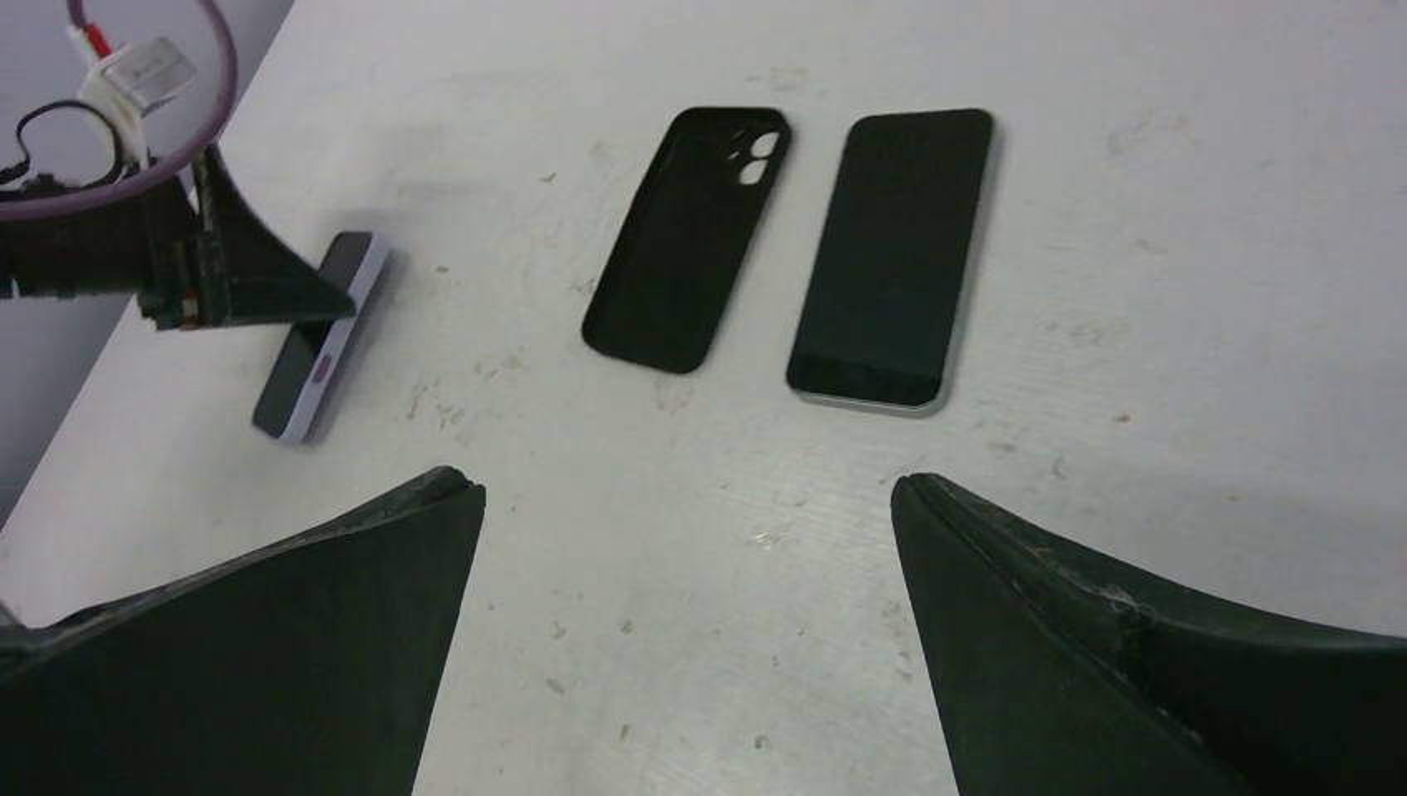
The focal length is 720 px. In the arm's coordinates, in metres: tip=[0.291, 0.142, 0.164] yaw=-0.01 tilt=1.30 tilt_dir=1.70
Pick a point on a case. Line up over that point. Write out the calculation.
Case: at (689, 237)
Spot straight below the gripper: (872, 587)
Gap right in the image ≈ -0.078 m
Gap up in the image ≈ 0.184 m
Image right, in the arm's axes = (cos(yaw), sin(yaw)) = (cos(-0.01), sin(-0.01)) = (1.000, -0.010)
Image up, in the arm's axes = (-sin(yaw), cos(yaw)) = (0.010, 1.000)
Move = gap right · image right + gap up · image up = -0.078 · (1.000, -0.010) + 0.184 · (0.010, 1.000) = (-0.076, 0.185) m
Target = tip + move = (0.291, 0.142) + (-0.076, 0.185) = (0.215, 0.327) m
Length of the move = √((-0.076)² + 0.185²) = 0.200 m
Lined up already (within 0.02 m)? 0.200 ≥ 0.02, so no
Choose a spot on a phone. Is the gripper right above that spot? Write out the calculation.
Phone: at (893, 252)
Spot straight below the gripper: (872, 587)
Gap right in the image ≈ 0.026 m
Gap up in the image ≈ 0.143 m
Image right, in the arm's axes = (cos(yaw), sin(yaw)) = (cos(-0.01), sin(-0.01)) = (1.000, -0.010)
Image up, in the arm's axes = (-sin(yaw), cos(yaw)) = (0.010, 1.000)
Move = gap right · image right + gap up · image up = 0.026 · (1.000, -0.010) + 0.143 · (0.010, 1.000) = (0.027, 0.143) m
Target = tip + move = (0.291, 0.142) + (0.027, 0.143) = (0.318, 0.285) m
Length of the move = √(0.027² + 0.143²) = 0.146 m
Lined up (within 0.02 m)? 0.146 ≥ 0.02, so no
